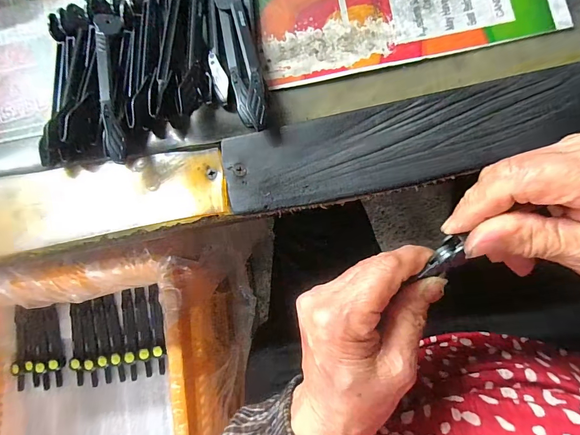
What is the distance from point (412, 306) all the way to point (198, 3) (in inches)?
9.00

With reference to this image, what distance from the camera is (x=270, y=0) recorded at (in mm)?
236

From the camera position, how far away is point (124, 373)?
49.9cm

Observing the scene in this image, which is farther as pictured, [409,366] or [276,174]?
[276,174]

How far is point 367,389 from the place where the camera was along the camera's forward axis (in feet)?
0.57

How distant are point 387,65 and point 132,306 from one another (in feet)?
1.53

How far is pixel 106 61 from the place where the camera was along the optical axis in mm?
225

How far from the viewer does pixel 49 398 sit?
1.699 feet

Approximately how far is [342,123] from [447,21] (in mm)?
96

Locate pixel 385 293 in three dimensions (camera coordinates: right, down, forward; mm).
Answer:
(48, 38, 174)

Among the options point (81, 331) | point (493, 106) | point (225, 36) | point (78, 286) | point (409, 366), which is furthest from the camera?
point (81, 331)

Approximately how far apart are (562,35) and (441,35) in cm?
7.0

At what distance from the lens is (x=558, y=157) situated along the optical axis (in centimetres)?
14.5

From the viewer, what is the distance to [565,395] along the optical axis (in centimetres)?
22.4

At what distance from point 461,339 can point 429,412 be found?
3.84 inches

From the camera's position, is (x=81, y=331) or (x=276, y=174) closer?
(x=276, y=174)

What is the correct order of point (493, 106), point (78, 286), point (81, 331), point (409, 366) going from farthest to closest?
point (81, 331)
point (78, 286)
point (493, 106)
point (409, 366)

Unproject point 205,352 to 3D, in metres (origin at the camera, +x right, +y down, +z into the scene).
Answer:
(-0.110, 0.176, 0.451)

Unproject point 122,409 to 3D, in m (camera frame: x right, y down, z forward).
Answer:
(-0.240, 0.275, 0.498)

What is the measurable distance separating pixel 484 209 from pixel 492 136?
0.203ft

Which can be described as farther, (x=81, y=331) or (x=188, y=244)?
(x=81, y=331)

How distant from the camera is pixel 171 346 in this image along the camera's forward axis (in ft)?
1.15

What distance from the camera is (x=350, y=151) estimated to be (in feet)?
0.68
